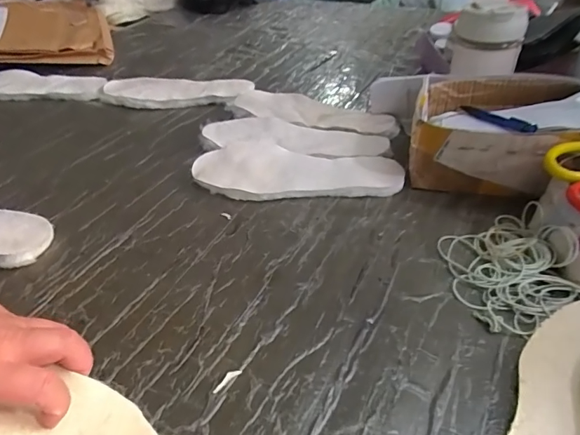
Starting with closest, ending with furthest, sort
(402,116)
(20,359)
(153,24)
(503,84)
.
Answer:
(20,359), (503,84), (402,116), (153,24)

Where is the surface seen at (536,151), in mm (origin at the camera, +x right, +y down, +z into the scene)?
(250, -67, 435)

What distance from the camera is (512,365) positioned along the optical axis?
0.332m

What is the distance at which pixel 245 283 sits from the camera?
1.378 feet

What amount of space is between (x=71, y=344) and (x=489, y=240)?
388mm

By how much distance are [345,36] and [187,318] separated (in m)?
0.770

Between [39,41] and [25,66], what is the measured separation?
0.210 meters

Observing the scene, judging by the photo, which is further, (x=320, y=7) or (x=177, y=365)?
(x=320, y=7)

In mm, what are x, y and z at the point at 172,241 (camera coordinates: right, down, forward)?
(-131, 26, 476)

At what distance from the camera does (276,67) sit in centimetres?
85.5

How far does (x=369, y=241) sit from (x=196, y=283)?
18.4cm

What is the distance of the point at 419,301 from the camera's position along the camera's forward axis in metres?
0.390

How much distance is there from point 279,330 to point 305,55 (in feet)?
2.169

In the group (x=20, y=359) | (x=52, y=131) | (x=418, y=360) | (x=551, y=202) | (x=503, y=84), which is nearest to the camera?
(x=20, y=359)

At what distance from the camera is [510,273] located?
394mm

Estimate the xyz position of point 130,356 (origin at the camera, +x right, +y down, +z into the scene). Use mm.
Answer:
(-135, 118, 363)

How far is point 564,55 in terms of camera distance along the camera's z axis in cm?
60.9

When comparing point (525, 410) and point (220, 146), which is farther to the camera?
point (220, 146)

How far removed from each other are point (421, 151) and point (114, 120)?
49.6 cm

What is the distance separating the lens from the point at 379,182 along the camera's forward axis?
0.513 m

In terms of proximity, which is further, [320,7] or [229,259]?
[320,7]

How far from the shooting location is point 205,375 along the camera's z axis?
13.59 inches

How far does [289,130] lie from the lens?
610mm
